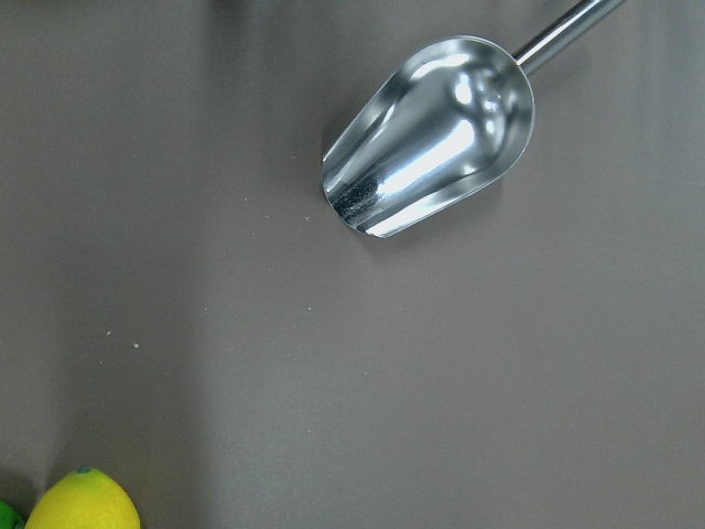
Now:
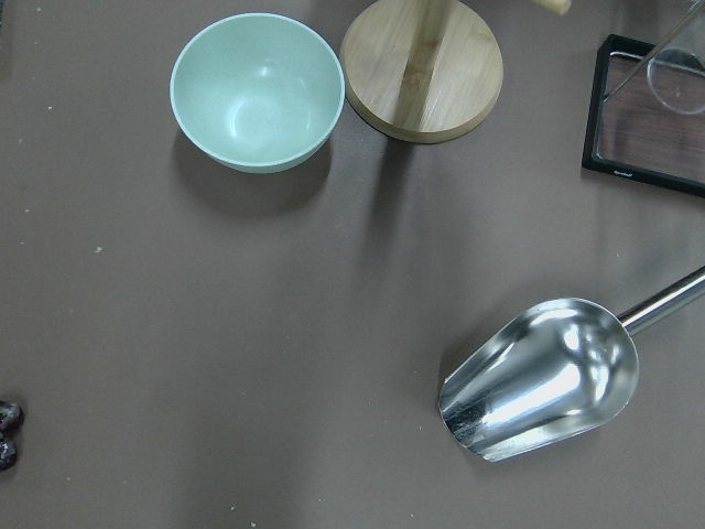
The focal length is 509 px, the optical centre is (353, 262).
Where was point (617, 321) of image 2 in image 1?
[511, 59]
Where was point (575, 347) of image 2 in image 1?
[467, 101]
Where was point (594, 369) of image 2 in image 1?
[489, 122]
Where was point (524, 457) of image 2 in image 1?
[420, 230]
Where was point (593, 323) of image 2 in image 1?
[485, 68]
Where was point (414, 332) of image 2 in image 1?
[286, 112]
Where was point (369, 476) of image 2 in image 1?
[257, 276]
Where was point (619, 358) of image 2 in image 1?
[515, 104]
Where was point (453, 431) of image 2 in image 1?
[342, 215]
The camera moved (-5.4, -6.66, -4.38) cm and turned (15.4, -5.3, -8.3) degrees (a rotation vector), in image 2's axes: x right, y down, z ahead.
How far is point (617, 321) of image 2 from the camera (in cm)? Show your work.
In image 1: (511, 59)
Lens distortion: small
Without the rotation = (511, 59) rotated by (-15.4, 5.3, 8.3) degrees = (570, 228)
Disparity in y = 228 - 321 = -93 px
Pixels from centre = 228 - 262 = -34 px
Depth = (focal length * move down - pixels from centre * move ahead) / disparity = (509 * (-6.66) - (-34) * (-4.38)) / (-93) = (-3389.94 - 148.92) / (-93) = -3538.86 / (-93) = 38.1 cm
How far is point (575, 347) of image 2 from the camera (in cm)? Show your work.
In image 1: (467, 101)
Lens distortion: small
Without the rotation = (467, 101) rotated by (-15.4, 5.3, 8.3) degrees = (524, 261)
Disparity in y = 261 - 347 = -86 px
Pixels from centre = 261 - 262 = -1 px
Depth = (focal length * move down - pixels from centre * move ahead) / disparity = (509 * (-6.66) - (-1) * (-4.38)) / (-86) = (-3389.94 - 4.38) / (-86) = -3394.32 / (-86) = 39.5 cm
